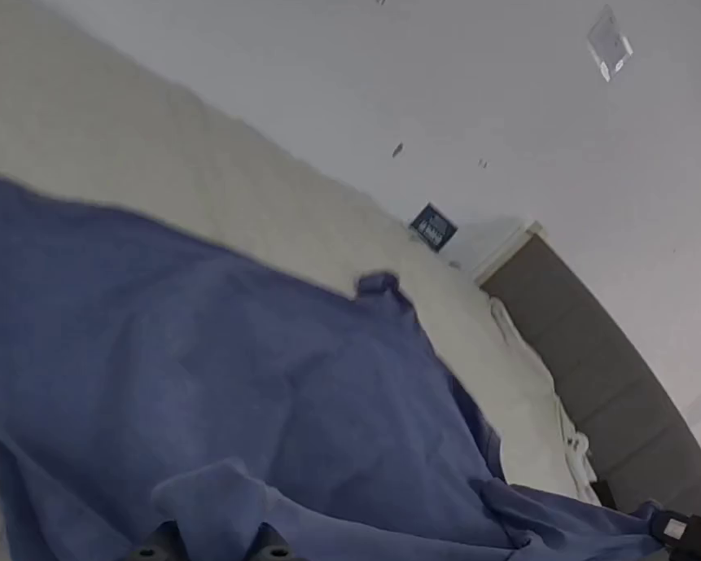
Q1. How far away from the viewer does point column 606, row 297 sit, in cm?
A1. roughly 218.2 cm

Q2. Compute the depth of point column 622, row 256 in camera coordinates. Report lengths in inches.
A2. roughly 78.8 in

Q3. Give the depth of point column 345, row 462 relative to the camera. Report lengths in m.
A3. roughly 0.336 m

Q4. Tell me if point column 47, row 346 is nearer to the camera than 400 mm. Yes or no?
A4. yes

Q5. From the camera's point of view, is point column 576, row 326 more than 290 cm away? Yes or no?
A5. no

